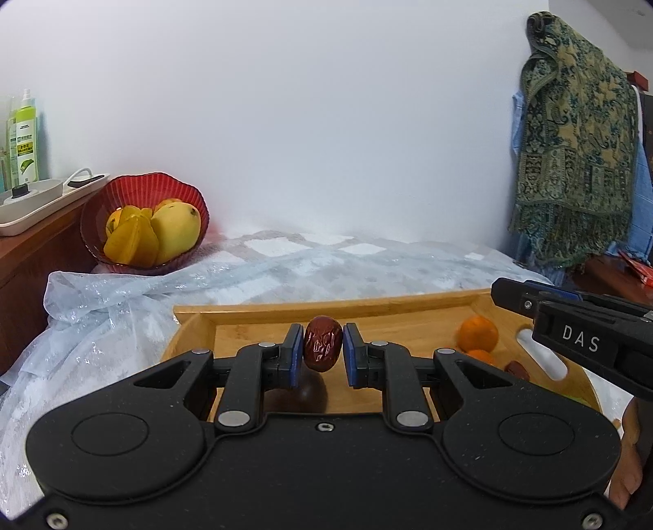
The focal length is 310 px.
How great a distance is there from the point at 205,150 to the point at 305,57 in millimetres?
265

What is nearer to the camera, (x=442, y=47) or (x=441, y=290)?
(x=441, y=290)

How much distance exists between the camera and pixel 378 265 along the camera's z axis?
1.578ft

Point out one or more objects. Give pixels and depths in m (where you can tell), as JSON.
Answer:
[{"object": "mango", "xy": [176, 232], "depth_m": 0.392}, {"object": "red bowl", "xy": [196, 204]}, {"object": "wooden tray", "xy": [367, 308], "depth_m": 0.321}, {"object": "red date", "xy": [323, 343], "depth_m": 0.132}]

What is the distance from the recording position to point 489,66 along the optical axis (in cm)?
53.3

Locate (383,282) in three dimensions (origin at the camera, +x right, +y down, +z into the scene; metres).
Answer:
(0.082, 0.037, 0.424)

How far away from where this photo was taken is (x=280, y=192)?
0.60m

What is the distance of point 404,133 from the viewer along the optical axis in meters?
0.58

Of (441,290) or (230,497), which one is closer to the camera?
(230,497)

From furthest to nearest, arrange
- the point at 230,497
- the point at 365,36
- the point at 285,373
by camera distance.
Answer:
the point at 365,36
the point at 285,373
the point at 230,497

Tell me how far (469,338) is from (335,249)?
1.069 ft

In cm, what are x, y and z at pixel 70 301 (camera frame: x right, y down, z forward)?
(-30.7, 5.4, 26.8)

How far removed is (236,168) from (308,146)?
0.15m

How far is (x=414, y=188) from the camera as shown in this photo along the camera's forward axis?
63.9 cm

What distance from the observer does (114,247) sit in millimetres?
345

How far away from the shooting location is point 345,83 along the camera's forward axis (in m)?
0.53

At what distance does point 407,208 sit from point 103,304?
23.74 inches

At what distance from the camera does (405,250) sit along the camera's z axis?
0.57m
